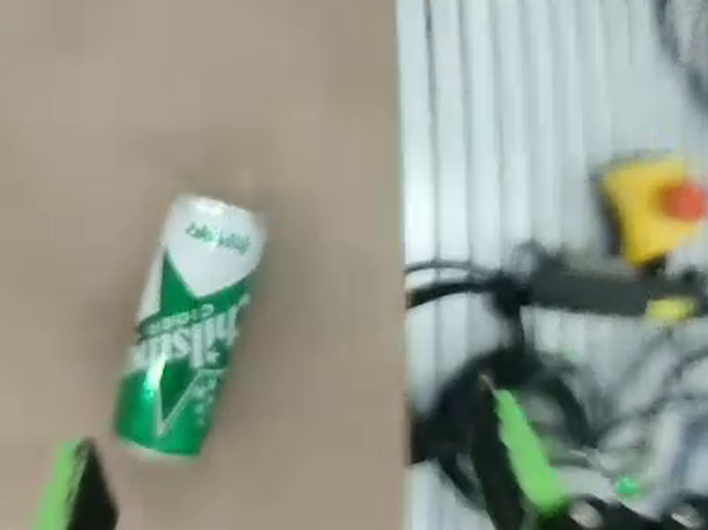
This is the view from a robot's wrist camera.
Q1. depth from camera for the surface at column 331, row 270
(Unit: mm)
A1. 381 mm.

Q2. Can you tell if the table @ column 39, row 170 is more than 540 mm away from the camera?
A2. No.

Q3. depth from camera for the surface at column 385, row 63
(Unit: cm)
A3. 37.9 cm.

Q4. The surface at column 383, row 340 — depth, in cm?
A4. 39.2 cm.

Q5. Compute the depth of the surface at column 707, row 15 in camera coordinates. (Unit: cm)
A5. 59.3 cm.

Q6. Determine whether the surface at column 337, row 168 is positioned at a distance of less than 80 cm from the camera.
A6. Yes.

